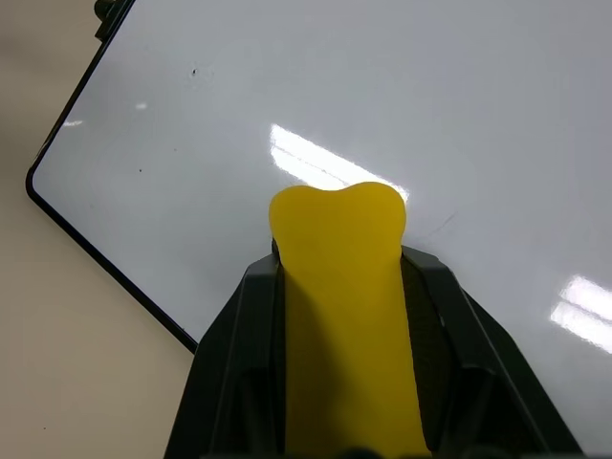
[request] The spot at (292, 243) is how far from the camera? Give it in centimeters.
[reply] 9.2 centimeters.
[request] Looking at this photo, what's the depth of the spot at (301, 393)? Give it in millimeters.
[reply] 82 millimeters.
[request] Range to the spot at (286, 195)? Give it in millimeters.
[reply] 96 millimeters.
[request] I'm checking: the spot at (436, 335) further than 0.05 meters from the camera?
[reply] Yes.
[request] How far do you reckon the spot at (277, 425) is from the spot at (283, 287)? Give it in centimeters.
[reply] 2.9 centimeters.
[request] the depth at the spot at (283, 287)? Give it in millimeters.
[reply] 87 millimeters.
